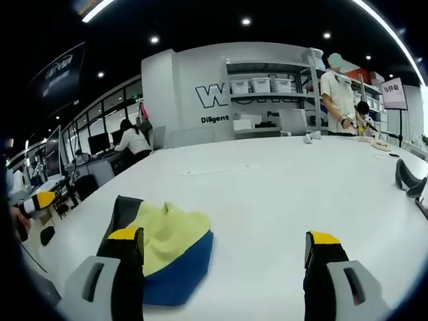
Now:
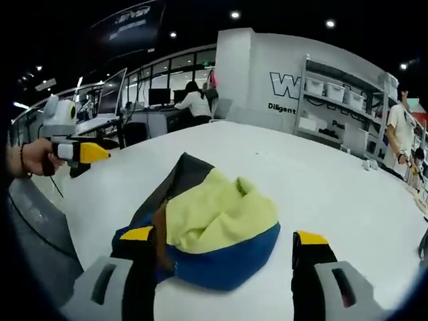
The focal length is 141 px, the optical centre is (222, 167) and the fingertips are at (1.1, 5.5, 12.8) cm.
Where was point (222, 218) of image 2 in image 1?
[152, 243]
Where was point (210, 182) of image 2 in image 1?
[141, 215]
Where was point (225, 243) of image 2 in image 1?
[161, 264]
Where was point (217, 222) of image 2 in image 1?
[148, 248]
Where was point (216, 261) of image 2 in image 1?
[159, 281]
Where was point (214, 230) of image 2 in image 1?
[149, 255]
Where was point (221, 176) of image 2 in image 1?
[150, 206]
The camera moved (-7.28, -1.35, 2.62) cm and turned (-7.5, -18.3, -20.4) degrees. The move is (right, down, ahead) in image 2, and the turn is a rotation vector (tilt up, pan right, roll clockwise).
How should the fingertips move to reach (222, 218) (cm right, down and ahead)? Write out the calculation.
Same point in image 1: (152, 243)
Lens distortion: too large to triangulate
Depth ≈ 18.4 cm
Right of the camera ≈ 0.0 cm
Down from the camera ≈ 6.9 cm
From the fingertips = (right, down, depth) − fingertips = (0.0, 6.9, 18.4) − (1.1, 5.5, 12.8) = (-1.1, 1.4, 5.6) cm
Between the fingers? no
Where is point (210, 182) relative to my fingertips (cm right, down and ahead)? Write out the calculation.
Same point in image 1: (141, 215)
Lens distortion: too large to triangulate
Depth ≈ 26.0 cm
Right of the camera = (x − centre x) × depth ÷ focal length = (210 − 222) × 26.0 ÷ 141 = -2.2 cm
Down from the camera = (y − centre y) × depth ÷ focal length = (182 − 167) × 26.0 ÷ 141 = 2.8 cm
From the fingertips = (right, down, depth) − fingertips = (-2.2, 2.8, 26.0) − (1.1, 5.5, 12.8) = (-3.3, -2.7, 13.2) cm
Between the fingers? no
